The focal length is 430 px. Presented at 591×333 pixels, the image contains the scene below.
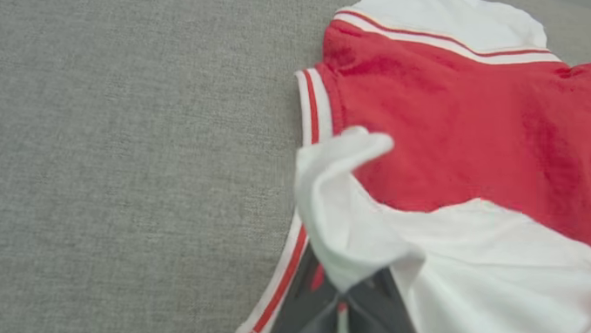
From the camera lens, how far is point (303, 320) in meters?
0.072

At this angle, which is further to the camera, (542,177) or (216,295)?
(542,177)

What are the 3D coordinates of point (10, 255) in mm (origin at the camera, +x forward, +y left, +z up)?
(163, 108, -34)

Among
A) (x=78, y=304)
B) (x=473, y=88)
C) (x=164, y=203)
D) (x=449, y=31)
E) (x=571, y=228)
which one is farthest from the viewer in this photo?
(x=449, y=31)

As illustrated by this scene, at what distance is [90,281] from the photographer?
16.3cm

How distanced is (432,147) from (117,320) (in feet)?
0.553

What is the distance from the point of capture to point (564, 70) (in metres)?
0.277

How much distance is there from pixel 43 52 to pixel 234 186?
0.396 feet

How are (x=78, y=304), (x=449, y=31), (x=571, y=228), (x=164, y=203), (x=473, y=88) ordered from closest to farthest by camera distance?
(x=78, y=304) → (x=164, y=203) → (x=571, y=228) → (x=473, y=88) → (x=449, y=31)

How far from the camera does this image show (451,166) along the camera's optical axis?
22.1cm

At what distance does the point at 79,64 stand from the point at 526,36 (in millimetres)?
291

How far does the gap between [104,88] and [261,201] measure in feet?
0.315

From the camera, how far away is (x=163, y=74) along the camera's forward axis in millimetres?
227

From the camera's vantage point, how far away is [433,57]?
0.843ft

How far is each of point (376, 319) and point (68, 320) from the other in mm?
130

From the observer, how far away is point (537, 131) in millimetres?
243

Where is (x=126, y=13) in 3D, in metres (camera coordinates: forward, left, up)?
(0.249, 0.094, 0.085)

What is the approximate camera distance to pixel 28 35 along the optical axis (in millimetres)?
228

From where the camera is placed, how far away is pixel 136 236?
175 mm

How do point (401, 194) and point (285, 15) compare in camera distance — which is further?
point (285, 15)

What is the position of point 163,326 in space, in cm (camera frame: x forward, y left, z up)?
(15.8, 5.0, -6.0)

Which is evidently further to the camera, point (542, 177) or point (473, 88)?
point (473, 88)
